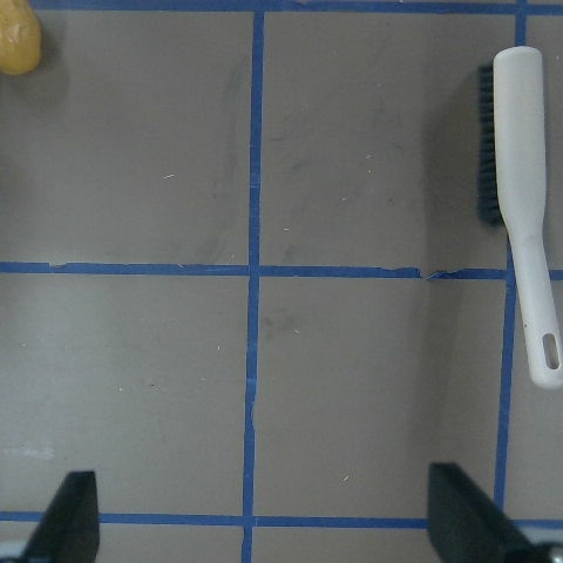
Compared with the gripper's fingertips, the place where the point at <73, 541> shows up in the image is lower.
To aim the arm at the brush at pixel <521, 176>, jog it 23 cm right and 11 cm up.
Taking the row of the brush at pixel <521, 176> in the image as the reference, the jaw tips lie below it.
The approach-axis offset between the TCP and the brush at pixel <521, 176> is 30 cm.
